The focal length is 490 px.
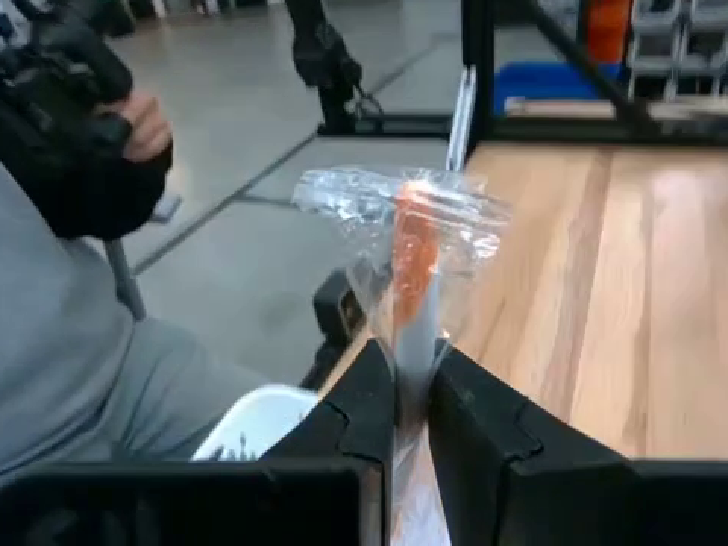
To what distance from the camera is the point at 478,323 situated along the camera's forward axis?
17.07 inches

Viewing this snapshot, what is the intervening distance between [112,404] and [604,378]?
2.123ft

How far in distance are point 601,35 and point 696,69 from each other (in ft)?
1.807

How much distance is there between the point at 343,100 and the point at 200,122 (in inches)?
133.16

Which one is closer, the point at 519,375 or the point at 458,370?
the point at 458,370

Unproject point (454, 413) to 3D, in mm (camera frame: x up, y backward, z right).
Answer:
(-22, -77, 14)

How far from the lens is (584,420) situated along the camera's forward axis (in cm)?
34.1

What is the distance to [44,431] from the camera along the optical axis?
24.45 inches

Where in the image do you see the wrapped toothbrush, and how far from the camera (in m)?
(410,348), 0.094 m

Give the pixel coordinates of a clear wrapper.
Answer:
[404,241]

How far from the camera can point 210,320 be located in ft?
6.104

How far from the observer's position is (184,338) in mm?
802

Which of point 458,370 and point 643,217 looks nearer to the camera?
point 458,370

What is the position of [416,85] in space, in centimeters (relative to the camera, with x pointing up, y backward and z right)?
(132.9, -347.9, 37.0)

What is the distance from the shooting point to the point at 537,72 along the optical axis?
7.714 feet

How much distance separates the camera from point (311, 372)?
417 mm

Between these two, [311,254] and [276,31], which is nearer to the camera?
[311,254]

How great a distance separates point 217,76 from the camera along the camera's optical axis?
15.868 ft

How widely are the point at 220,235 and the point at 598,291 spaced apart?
2141 mm
